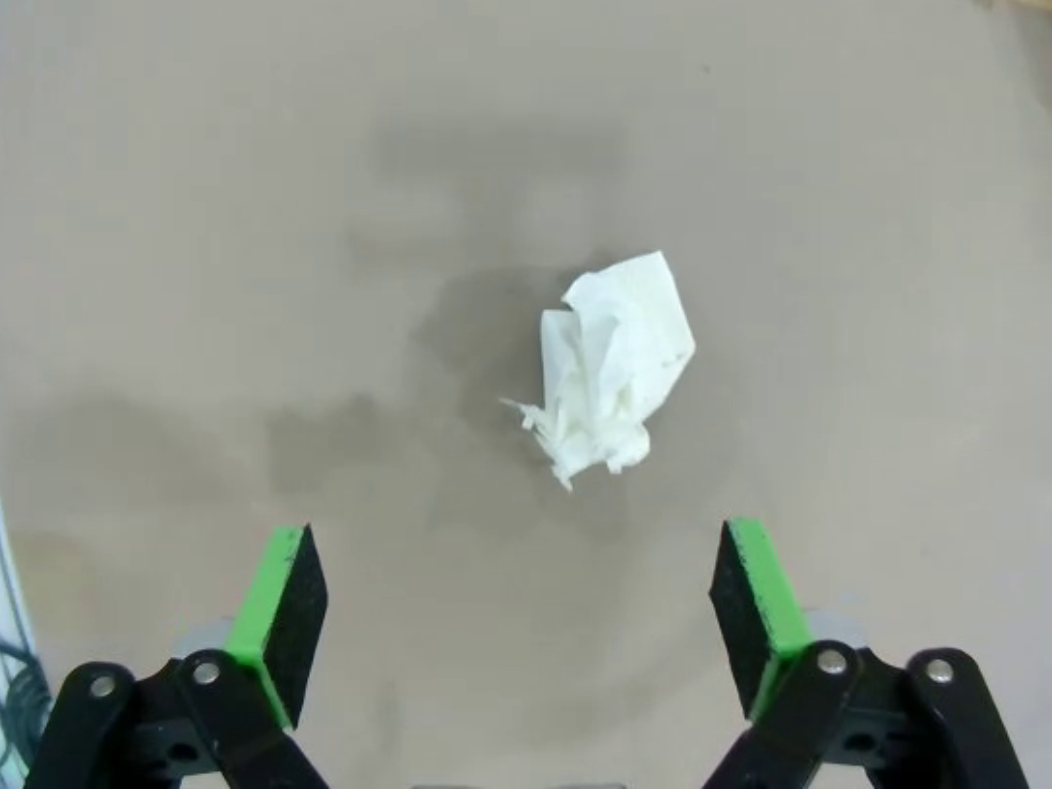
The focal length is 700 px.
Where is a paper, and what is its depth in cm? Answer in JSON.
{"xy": [617, 352], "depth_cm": 18.8}
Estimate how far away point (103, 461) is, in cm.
21.7
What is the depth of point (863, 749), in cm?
8.6
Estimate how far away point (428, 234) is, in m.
0.22
